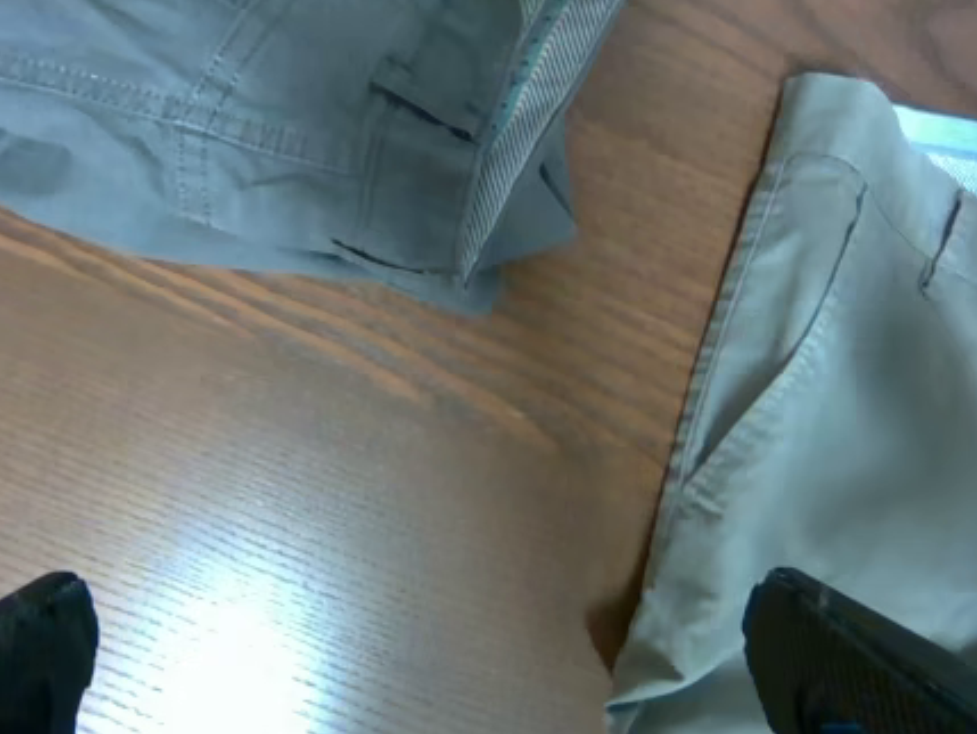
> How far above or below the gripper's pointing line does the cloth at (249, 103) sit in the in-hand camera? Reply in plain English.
Move 1.4 in up.
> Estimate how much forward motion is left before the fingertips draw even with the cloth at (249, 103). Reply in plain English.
7.8 in in the pointing direction.
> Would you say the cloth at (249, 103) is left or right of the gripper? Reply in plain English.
Left, as far as I can tell.
